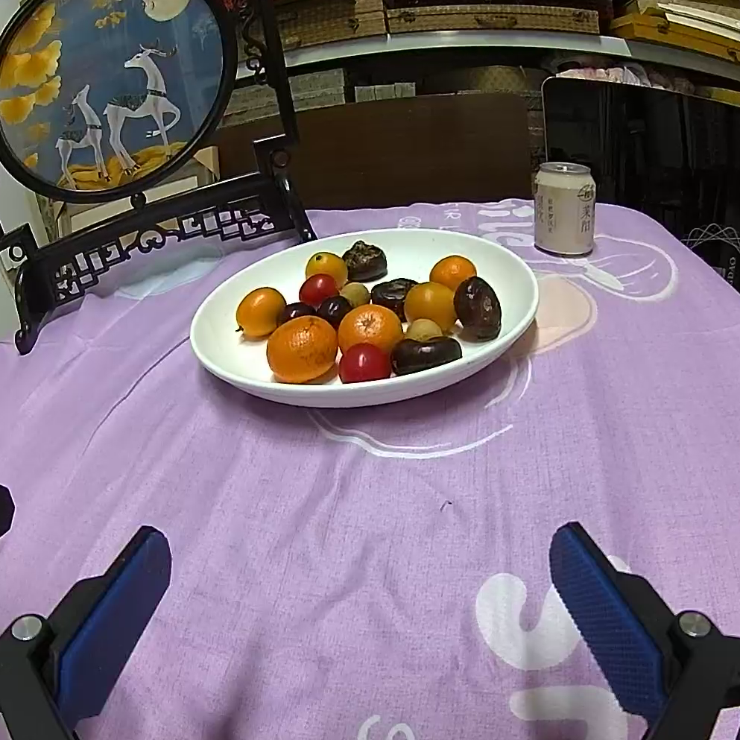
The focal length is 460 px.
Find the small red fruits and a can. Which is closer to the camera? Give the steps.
Small red fruits: pixel (364, 364), depth ≈ 24.3 cm
Can: pixel (564, 209), depth ≈ 38.8 cm
Comparison: 24.3 < 38.8
Answer: small red fruits
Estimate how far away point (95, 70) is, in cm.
34.3
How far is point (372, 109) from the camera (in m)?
0.99
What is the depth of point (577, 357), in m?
0.28
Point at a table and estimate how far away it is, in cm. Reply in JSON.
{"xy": [706, 449], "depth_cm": 19.9}
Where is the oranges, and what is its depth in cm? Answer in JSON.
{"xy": [301, 350], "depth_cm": 27.1}
